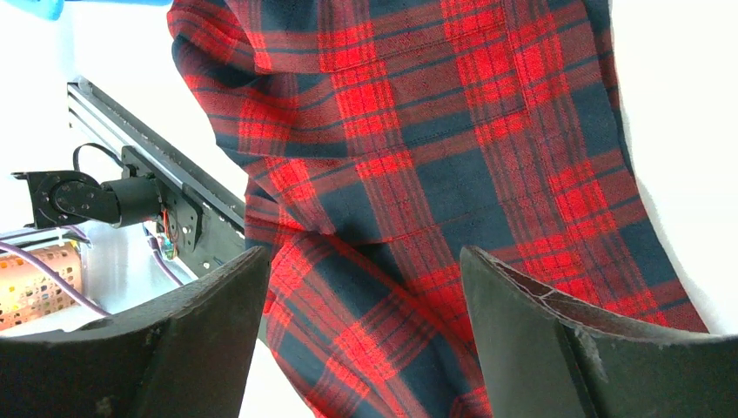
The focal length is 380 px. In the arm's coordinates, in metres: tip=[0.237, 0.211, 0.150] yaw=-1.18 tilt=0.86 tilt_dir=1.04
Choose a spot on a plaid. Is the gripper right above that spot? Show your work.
Plaid: pixel (413, 115)
Spot straight below the gripper: (467, 202)
Offset right in the image ≈ -0.032 m
Offset up in the image ≈ 0.054 m
Image right, in the arm's axes = (cos(yaw), sin(yaw)) = (cos(-1.18), sin(-1.18)) = (0.381, -0.925)
Image up, in the arm's axes = (-sin(yaw), cos(yaw)) = (0.925, 0.381)
Move = offset right × image right + offset up × image up = -0.032 × (0.381, -0.925) + 0.054 × (0.925, 0.381) = (0.038, 0.050) m
Goal = tip + move = (0.237, 0.211) + (0.038, 0.050) = (0.275, 0.261) m
Length of the move = √(0.038² + 0.050²) = 0.063 m
Lined up (within 0.02 m)? 0.063 ≥ 0.02, so no
